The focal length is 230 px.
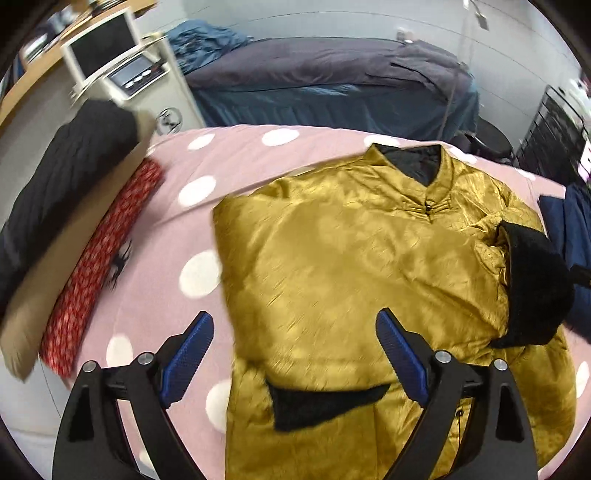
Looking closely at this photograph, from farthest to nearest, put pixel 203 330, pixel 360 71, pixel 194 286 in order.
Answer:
1. pixel 360 71
2. pixel 194 286
3. pixel 203 330

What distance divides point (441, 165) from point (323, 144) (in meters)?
0.212

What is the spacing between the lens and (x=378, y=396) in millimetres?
164

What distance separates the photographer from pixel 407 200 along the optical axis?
0.879 ft

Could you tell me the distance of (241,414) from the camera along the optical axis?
0.567 feet

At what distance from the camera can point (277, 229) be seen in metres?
0.201

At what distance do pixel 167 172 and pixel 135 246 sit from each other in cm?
18.1

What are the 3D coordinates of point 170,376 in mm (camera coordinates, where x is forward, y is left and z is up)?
(64, 46, -47)

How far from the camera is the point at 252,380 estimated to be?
190mm

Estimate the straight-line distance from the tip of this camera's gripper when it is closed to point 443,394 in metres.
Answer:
0.095

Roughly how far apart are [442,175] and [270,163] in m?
0.279

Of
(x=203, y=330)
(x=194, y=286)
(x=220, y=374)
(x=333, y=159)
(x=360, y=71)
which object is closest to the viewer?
(x=203, y=330)

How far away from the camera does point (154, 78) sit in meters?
0.585

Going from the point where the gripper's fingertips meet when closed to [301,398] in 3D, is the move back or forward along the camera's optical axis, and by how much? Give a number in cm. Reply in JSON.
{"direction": "forward", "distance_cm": 3.3}

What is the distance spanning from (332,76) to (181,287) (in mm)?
846

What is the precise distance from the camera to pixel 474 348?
0.145 m

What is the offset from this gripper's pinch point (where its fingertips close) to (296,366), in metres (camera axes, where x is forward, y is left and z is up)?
(0.017, -0.001, -0.052)

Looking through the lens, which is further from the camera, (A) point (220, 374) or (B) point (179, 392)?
(A) point (220, 374)

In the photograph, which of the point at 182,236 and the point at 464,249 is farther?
the point at 182,236

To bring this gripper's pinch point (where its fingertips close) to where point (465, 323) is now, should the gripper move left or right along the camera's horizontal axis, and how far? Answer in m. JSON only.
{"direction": "right", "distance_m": 0.152}

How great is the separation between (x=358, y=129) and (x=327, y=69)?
28.4 cm

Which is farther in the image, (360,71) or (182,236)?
(360,71)

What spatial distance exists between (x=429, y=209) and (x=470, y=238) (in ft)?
0.297

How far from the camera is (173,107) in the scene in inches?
29.16

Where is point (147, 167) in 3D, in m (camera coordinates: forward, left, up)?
(0.351, 0.288, 0.154)

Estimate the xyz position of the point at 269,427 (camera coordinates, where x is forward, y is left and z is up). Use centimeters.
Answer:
(16.3, 2.5, -17.0)

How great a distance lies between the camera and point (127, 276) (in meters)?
0.303
